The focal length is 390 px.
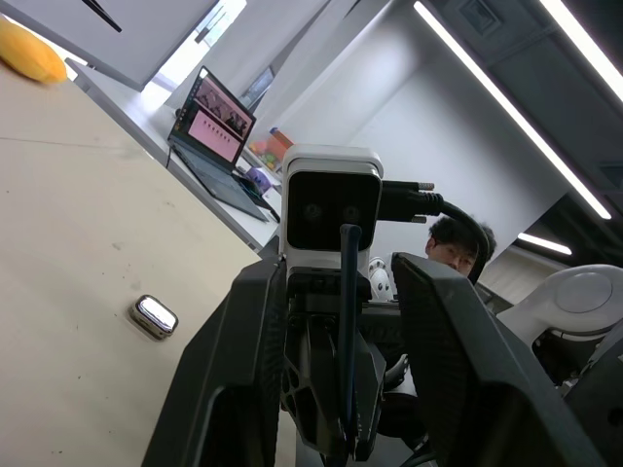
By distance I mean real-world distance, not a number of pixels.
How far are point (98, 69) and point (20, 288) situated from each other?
1109 mm

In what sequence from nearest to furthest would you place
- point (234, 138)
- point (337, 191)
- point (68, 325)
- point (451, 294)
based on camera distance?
point (451, 294)
point (337, 191)
point (68, 325)
point (234, 138)

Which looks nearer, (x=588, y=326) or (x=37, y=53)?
(x=588, y=326)

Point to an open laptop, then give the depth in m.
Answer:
(216,131), 1.180 m

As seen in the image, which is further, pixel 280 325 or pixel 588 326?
pixel 588 326

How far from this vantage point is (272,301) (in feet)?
0.243

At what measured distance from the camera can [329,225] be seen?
0.596 ft

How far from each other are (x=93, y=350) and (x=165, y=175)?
16.40 inches

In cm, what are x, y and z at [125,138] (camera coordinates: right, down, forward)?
(-28.5, -14.5, 58.6)

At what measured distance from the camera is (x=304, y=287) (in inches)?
6.76

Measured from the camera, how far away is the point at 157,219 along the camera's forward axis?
463mm

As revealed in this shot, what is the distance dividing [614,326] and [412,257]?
0.876ft

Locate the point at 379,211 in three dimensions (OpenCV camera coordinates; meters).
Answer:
(0.033, -0.010, 0.182)

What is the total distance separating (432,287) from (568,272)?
315 mm

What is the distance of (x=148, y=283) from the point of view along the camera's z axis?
13.38 inches

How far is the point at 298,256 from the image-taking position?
190 mm

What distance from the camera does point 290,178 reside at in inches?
6.68

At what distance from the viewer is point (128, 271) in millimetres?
329
